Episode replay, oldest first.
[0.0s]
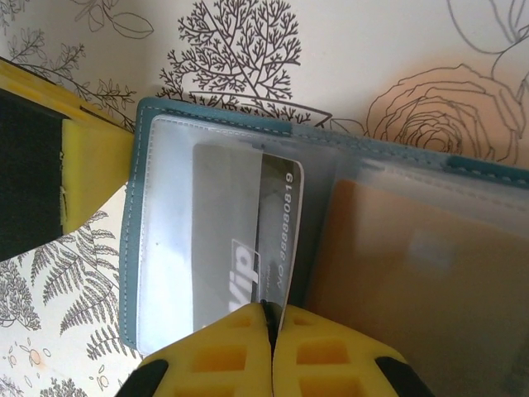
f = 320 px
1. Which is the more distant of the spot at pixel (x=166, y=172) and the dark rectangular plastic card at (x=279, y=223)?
Of the spot at pixel (x=166, y=172) and the dark rectangular plastic card at (x=279, y=223), the one farther from the camera is the spot at pixel (x=166, y=172).
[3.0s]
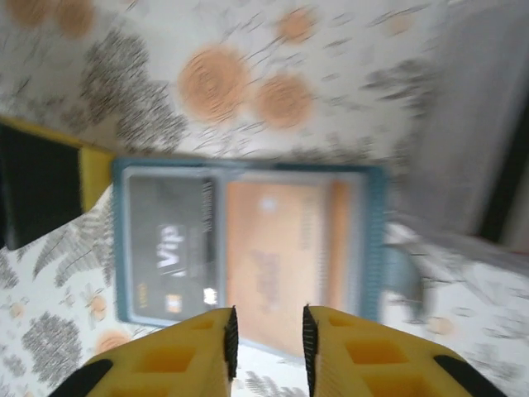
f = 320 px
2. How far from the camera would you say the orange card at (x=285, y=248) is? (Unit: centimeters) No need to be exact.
In this image, the depth of the orange card at (x=285, y=248) is roughly 17 cm.
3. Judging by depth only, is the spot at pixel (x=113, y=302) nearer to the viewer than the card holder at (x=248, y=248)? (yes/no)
No
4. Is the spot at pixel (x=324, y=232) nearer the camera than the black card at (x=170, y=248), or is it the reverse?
Between the black card at (x=170, y=248) and the spot at pixel (x=324, y=232), the nearer to the camera turns out to be the spot at pixel (x=324, y=232).
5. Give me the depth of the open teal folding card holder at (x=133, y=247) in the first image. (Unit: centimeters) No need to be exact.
The open teal folding card holder at (x=133, y=247) in the first image lies at roughly 13 cm from the camera.
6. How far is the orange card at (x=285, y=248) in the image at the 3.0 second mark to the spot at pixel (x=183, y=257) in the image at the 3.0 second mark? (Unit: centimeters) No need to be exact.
The Euclidean distance from the orange card at (x=285, y=248) in the image at the 3.0 second mark to the spot at pixel (x=183, y=257) in the image at the 3.0 second mark measures 6 cm.
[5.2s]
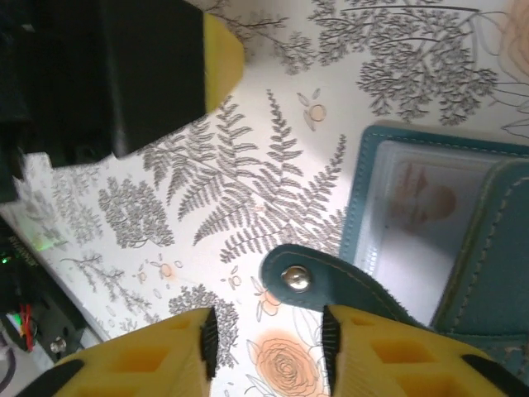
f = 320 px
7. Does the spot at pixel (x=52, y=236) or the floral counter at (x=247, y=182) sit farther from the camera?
Between the spot at pixel (x=52, y=236) and the floral counter at (x=247, y=182), the more distant from the lens is the spot at pixel (x=52, y=236).
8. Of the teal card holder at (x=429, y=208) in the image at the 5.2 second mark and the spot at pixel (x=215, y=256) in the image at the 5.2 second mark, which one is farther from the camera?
Comparing how far the spot at pixel (x=215, y=256) in the image at the 5.2 second mark and the teal card holder at (x=429, y=208) in the image at the 5.2 second mark are from the camera, the farther is the spot at pixel (x=215, y=256) in the image at the 5.2 second mark.
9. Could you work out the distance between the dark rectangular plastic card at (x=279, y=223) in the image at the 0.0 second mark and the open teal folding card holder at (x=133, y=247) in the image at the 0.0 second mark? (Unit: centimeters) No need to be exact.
The real-world distance between the dark rectangular plastic card at (x=279, y=223) in the image at the 0.0 second mark and the open teal folding card holder at (x=133, y=247) in the image at the 0.0 second mark is approximately 7 cm.
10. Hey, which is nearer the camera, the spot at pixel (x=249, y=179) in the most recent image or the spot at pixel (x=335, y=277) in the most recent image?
Out of the spot at pixel (x=249, y=179) in the most recent image and the spot at pixel (x=335, y=277) in the most recent image, closest to the camera is the spot at pixel (x=335, y=277) in the most recent image.
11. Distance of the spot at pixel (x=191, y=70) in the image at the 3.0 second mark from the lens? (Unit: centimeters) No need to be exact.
The depth at the spot at pixel (x=191, y=70) in the image at the 3.0 second mark is 18 cm.
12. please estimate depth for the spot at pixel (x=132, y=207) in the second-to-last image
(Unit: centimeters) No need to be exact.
The spot at pixel (x=132, y=207) in the second-to-last image sits 19 cm from the camera.
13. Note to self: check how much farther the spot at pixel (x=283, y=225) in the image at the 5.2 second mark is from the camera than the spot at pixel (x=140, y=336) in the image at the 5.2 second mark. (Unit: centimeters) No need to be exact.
The spot at pixel (x=283, y=225) in the image at the 5.2 second mark is more remote from the camera than the spot at pixel (x=140, y=336) in the image at the 5.2 second mark by 10 cm.
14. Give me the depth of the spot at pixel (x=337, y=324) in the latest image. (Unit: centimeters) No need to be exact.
From where the picture was taken, the spot at pixel (x=337, y=324) in the latest image is about 8 cm away.
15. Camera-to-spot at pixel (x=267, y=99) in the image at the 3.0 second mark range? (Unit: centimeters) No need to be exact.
The range from the camera to the spot at pixel (x=267, y=99) in the image at the 3.0 second mark is 17 cm.
